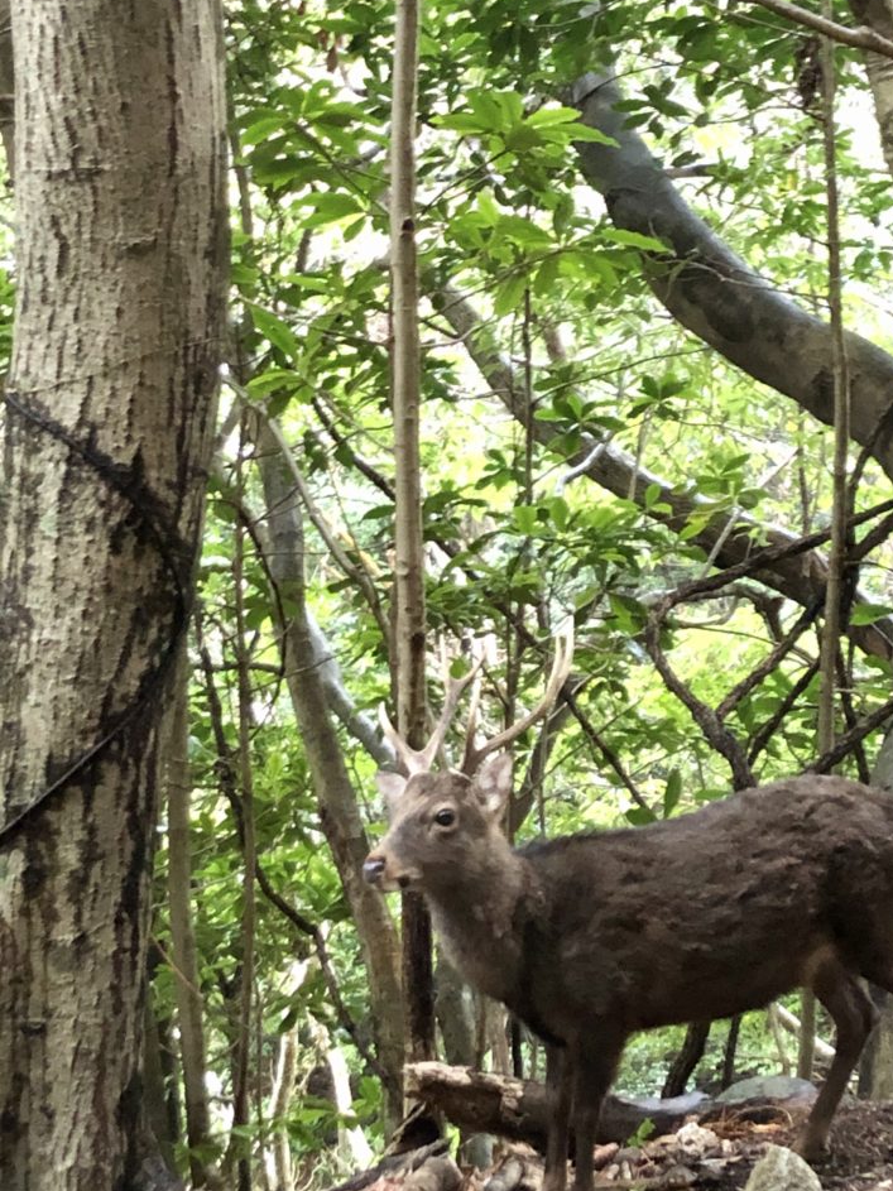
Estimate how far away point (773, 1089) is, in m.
3.34
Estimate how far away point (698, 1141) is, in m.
2.98
